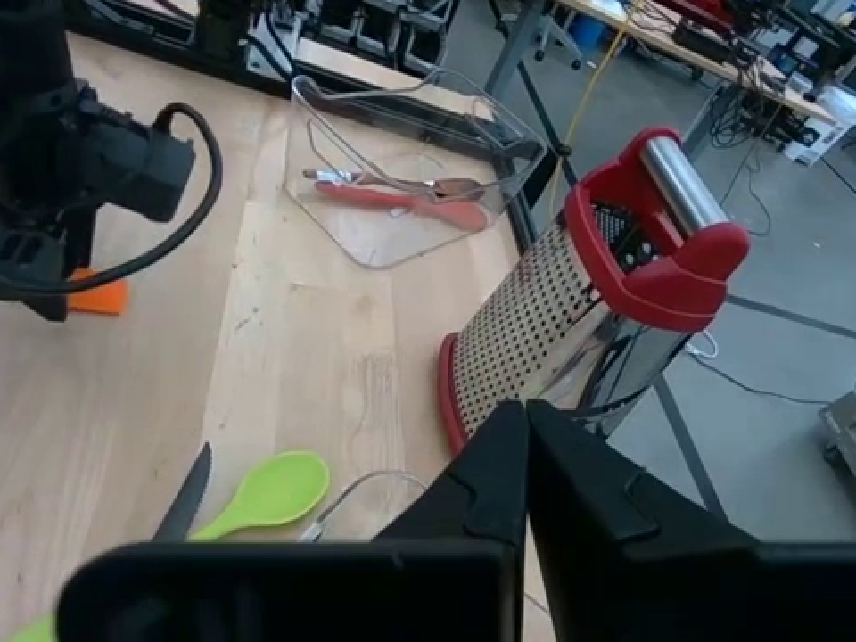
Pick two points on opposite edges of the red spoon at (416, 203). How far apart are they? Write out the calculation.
Physical span ~ 19.9 cm
Edge pixels: (318, 181), (487, 220)
Span in the image = sqrt((487 - 318)**2 + (220 - 181)**2) = 173 px
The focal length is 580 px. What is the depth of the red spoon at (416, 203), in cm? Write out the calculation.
Distance from the camera = focal length * physical span / span in the image = 580 * 19.9 / 173 = 66.7 cm
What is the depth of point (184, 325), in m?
0.43
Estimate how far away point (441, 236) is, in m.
0.63
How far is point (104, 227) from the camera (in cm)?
45.7
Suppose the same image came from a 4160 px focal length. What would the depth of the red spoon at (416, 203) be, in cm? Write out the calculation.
Distance from the camera = focal length * physical span / span in the image = 4160 * 19.9 / 173 = 478.5 cm
